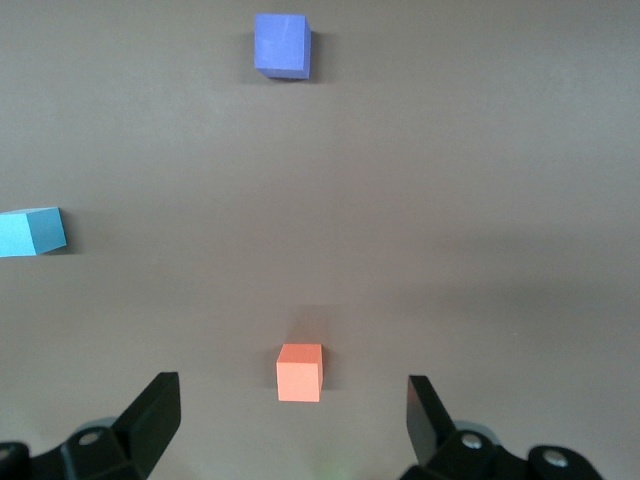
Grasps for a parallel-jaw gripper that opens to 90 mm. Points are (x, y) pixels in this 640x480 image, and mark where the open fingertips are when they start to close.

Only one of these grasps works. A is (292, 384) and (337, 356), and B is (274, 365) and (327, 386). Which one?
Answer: B

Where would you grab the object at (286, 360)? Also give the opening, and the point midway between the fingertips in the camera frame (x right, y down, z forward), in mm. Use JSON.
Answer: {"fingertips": [[275, 370], [326, 371]], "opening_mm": 79, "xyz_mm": [-33, 197, 589]}

